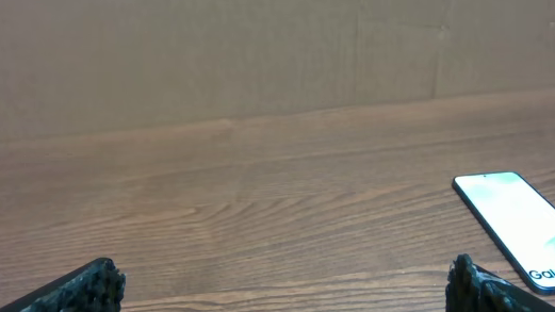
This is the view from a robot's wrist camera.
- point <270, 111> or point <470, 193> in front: point <470, 193>
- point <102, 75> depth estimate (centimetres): 59
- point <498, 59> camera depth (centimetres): 60
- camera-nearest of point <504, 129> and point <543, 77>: point <504, 129>
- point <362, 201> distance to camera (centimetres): 39
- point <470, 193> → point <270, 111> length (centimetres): 36
